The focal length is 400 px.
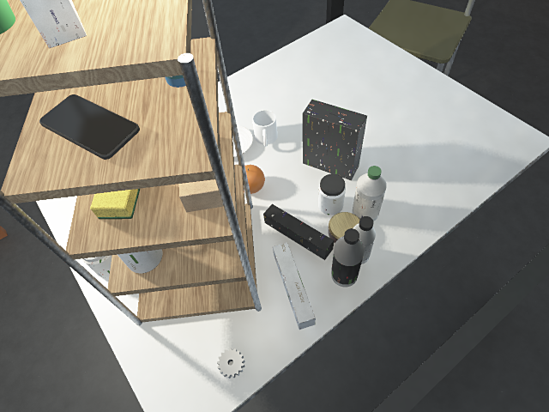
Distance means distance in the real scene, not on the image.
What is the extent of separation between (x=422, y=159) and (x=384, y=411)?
0.901m

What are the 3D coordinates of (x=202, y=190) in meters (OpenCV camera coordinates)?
(-0.114, -0.025, 0.638)

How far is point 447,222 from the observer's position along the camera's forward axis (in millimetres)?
1023

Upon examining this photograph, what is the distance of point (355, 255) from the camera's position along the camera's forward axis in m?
0.827

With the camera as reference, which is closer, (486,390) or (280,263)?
(280,263)

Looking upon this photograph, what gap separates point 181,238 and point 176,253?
0.185 meters

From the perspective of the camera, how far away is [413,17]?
82.14 inches

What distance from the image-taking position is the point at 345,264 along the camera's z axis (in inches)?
33.42

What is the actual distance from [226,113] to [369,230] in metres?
0.386

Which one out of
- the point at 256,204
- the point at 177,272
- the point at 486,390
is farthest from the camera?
the point at 486,390

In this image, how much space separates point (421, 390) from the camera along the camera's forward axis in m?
0.370

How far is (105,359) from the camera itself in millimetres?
1678

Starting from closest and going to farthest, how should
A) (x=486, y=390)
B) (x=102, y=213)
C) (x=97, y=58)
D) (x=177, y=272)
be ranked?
(x=97, y=58)
(x=102, y=213)
(x=177, y=272)
(x=486, y=390)

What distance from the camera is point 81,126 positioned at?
55.5 cm

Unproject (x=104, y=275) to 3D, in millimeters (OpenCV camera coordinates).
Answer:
(-416, 171, 980)

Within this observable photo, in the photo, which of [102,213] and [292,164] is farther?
[292,164]

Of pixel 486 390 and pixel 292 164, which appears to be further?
pixel 486 390

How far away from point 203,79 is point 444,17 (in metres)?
1.928

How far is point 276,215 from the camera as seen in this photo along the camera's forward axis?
3.325ft

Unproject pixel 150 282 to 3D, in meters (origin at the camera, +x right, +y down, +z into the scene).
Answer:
(-0.243, 0.151, 0.787)

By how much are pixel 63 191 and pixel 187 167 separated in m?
0.160

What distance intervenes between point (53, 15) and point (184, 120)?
211 mm

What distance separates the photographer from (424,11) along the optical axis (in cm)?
211.0
